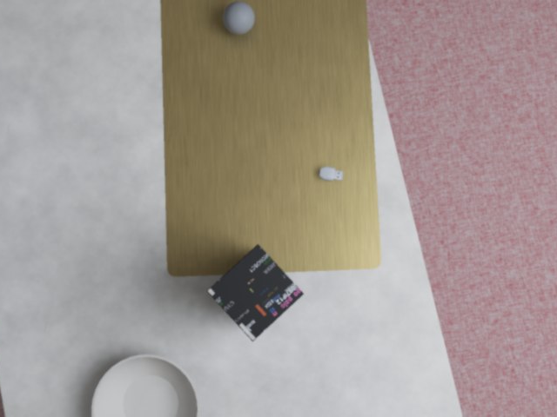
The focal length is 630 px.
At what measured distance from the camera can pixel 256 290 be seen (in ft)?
2.05

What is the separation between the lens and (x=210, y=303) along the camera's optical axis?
82.5 cm

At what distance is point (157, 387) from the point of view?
0.81 meters

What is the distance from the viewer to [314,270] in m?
0.83

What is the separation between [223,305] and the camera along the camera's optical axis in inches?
24.47

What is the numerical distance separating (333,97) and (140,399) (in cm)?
47.5

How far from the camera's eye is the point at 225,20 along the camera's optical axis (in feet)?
2.72

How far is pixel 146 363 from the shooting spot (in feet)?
2.61

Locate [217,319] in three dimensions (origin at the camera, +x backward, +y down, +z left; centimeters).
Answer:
(-82.4, 14.6, 8.1)

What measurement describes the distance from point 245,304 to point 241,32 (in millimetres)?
396

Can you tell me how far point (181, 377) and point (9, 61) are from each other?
488 millimetres

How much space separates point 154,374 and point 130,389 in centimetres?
3.7

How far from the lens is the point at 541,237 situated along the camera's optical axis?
151.7 centimetres

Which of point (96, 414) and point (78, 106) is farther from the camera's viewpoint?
point (78, 106)

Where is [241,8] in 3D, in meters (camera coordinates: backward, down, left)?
(-0.822, -0.263, 0.049)

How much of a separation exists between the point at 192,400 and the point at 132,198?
27.5 cm

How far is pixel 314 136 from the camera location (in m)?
0.85

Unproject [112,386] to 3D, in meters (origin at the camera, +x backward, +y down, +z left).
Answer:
(-0.794, 0.227, 0.211)

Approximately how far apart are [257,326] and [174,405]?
258mm
